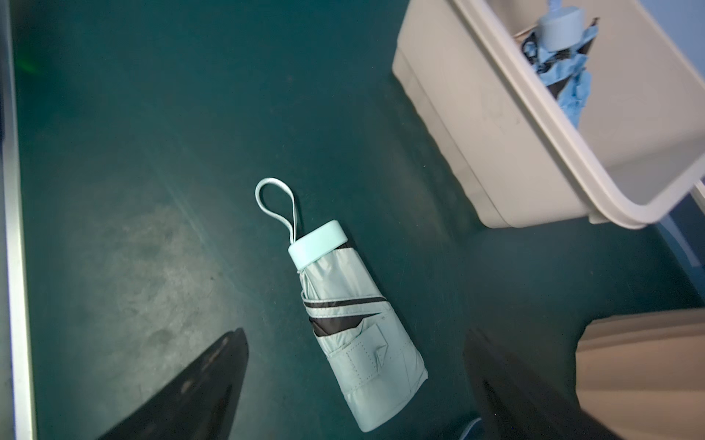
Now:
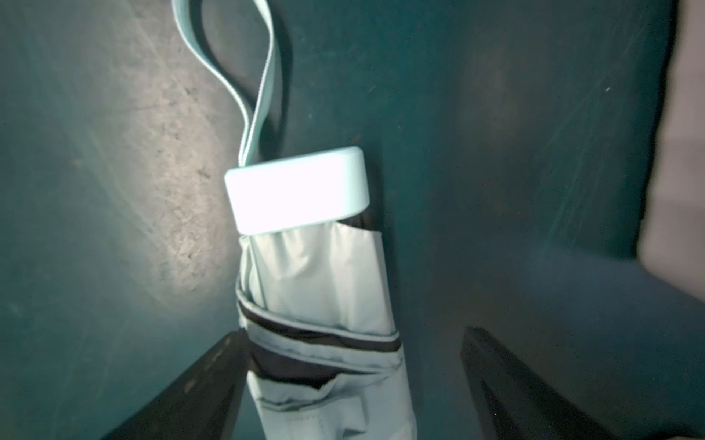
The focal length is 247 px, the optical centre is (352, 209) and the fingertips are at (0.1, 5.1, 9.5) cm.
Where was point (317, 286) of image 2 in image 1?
[338, 279]
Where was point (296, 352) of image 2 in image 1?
[339, 313]
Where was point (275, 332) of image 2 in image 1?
[326, 307]
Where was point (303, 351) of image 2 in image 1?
[342, 311]
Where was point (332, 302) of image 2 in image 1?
[346, 285]
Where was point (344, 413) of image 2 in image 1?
[373, 337]
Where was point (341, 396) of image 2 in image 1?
[368, 329]
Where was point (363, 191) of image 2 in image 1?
[342, 233]
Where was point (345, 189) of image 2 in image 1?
[335, 234]
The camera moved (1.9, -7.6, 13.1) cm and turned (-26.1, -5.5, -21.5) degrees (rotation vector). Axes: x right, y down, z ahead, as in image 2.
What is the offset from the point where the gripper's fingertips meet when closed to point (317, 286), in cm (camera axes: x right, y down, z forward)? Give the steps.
In image 1: (338, 279)
Lens distortion: small
With the camera's turn undone = (338, 279) rotated by (26.1, 5.5, 21.5) degrees = (358, 161)
Parallax in y = 161 - 286 = -125 px
Pixels from centre = 161 - 209 = -48 px
Depth = (focal length * move down - pixels from centre * move ahead) / parallax = (247 * (-7.6) - (-48) * 13.1) / (-125) = (-1877.2 - (-628.8)) / (-125) = -1248.4 / (-125) = 10.0 cm
Right of the camera: about -1.4 cm
Down from the camera: about 2.9 cm
Offset = (right, down, depth) - fingertips = (-1.4, 2.9, 10.0) - (0.1, 5.1, 9.5) = (-1.5, -2.2, 0.5) cm
If I closed now, would that point be between the fingertips? maybe
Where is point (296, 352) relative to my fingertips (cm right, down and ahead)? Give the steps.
In image 1: (339, 313)
Lens distortion: small
With the camera's turn undone = (339, 313) rotated by (26.1, 5.5, 21.5) degrees = (349, 190)
Parallax in y = 190 - 352 = -162 px
Pixels from centre = 190 - 209 = -19 px
Depth = (focal length * move down - pixels from centre * move ahead) / parallax = (247 * (-7.6) - (-19) * 13.1) / (-162) = (-1877.2 - (-248.9)) / (-162) = -1628.3 / (-162) = 10.1 cm
Right of the camera: about -2.3 cm
Down from the camera: about 5.5 cm
Offset = (right, down, depth) - fingertips = (-2.3, 5.5, 10.1) - (0.1, 5.1, 9.5) = (-2.4, 0.4, 0.6) cm
If I closed now, would that point be between the fingertips? maybe
